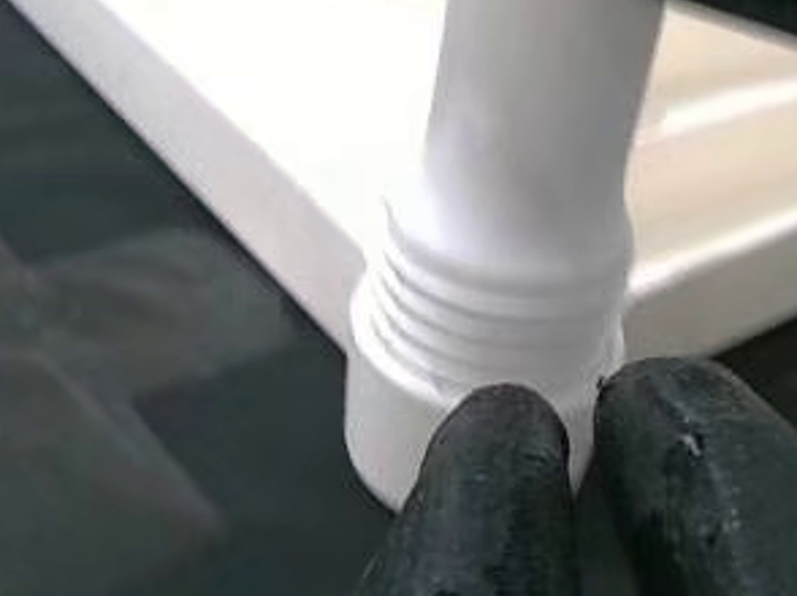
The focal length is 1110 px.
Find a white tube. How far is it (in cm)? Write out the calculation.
Pixel: (500, 272)
Edges: (415, 176), (629, 235)
Apparent span = sqrt((629 - 415)**2 + (235 - 176)**2) = 222 px
True span ~ 3.9 cm
Distance from the camera = focal length * true span / apparent span = 1110 * 3.9 / 222 = 19.5 cm
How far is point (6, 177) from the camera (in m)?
0.32
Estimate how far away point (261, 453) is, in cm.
24.1
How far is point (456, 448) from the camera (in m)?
0.08
